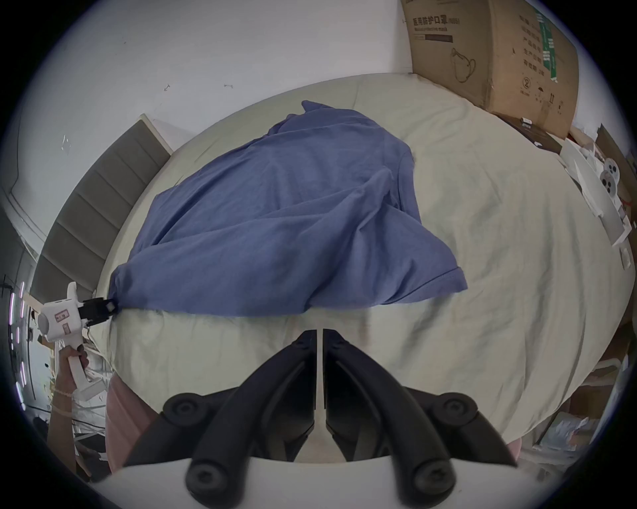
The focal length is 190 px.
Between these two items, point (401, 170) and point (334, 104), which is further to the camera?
point (334, 104)

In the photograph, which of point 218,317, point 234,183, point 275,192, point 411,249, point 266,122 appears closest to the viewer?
point 411,249

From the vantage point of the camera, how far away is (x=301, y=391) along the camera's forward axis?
0.225 feet

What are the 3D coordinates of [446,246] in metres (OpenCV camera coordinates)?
(0.115, -0.008, 0.144)

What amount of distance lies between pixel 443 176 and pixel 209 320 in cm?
32.8

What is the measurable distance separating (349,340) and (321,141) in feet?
0.960

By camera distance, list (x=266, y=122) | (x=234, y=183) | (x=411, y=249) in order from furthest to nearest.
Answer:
1. (x=266, y=122)
2. (x=234, y=183)
3. (x=411, y=249)

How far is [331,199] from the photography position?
190 mm

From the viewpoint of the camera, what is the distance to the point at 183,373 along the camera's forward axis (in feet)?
0.510

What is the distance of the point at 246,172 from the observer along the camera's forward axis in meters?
0.298

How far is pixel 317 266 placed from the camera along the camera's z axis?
0.157m

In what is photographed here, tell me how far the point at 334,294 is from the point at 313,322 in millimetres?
30

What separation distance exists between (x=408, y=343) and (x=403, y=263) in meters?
0.064

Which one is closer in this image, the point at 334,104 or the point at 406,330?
the point at 406,330

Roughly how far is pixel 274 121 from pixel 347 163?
0.358 m

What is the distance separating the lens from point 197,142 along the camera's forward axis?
65.2 cm

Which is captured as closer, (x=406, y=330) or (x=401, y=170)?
(x=406, y=330)

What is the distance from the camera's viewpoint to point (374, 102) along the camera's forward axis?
1.145ft

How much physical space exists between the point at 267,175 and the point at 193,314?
0.733ft

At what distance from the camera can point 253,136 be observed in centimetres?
41.2

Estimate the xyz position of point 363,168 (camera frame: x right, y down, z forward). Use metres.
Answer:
(0.057, -0.111, 0.222)

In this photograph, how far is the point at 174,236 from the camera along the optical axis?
0.908 feet

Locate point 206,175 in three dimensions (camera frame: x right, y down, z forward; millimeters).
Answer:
(-252, -179, 352)
